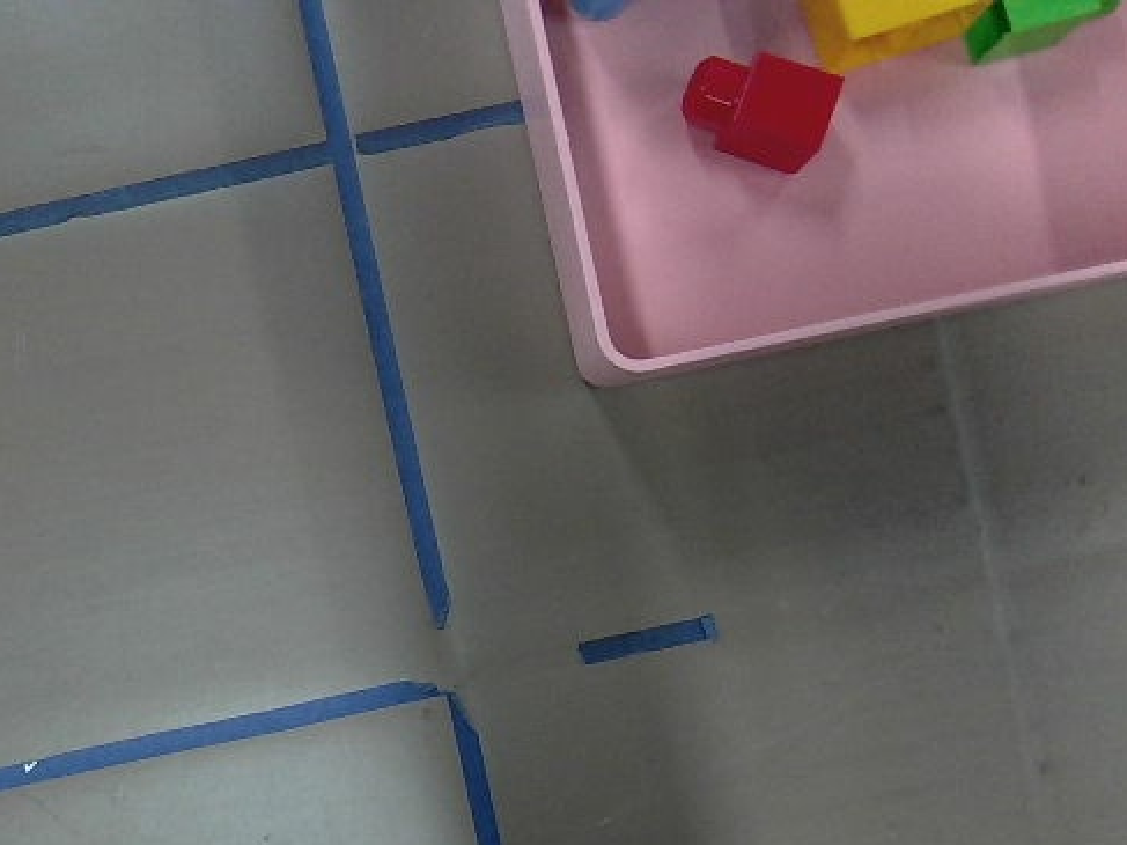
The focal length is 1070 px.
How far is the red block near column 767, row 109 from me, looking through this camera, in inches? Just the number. 17.3
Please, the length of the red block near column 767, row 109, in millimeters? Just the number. 59
